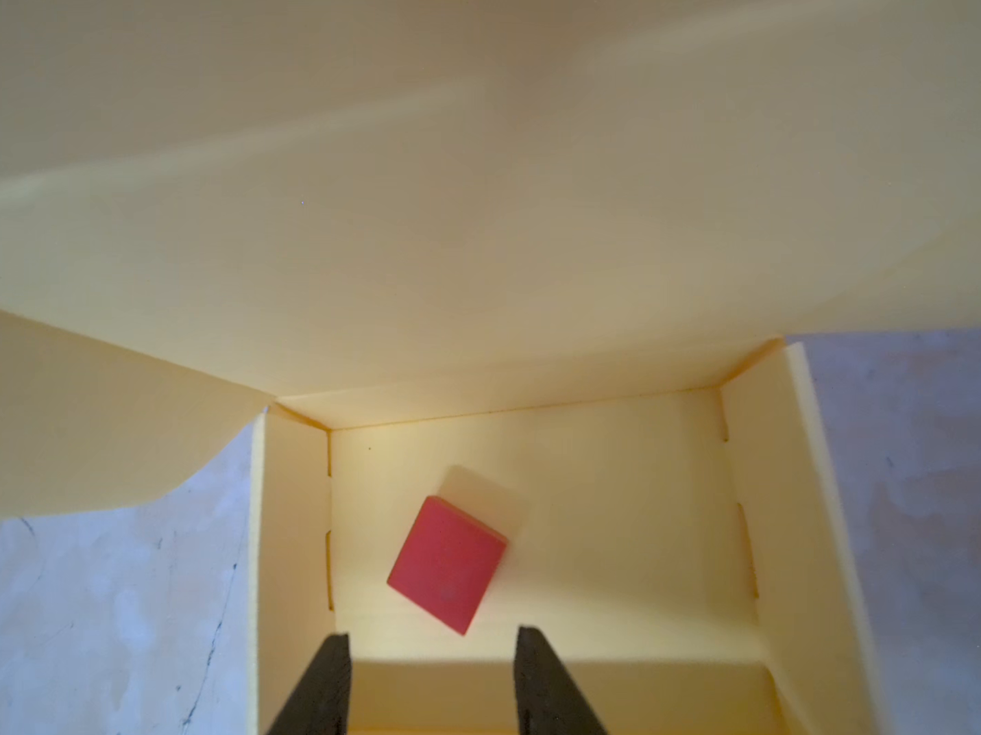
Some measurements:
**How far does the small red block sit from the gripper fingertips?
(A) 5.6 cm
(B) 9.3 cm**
A

